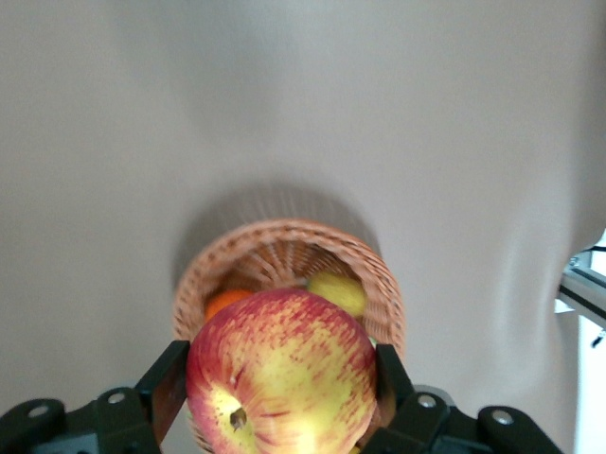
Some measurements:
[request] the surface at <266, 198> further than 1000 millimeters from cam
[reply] No.
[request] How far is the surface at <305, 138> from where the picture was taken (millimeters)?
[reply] 386 millimeters.
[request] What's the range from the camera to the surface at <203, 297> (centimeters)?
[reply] 37.9 centimeters.
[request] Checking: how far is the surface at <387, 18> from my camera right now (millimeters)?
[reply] 358 millimeters.
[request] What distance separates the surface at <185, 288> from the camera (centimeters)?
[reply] 35.8 centimeters.
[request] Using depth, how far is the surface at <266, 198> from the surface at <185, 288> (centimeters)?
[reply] 12.6 centimeters.
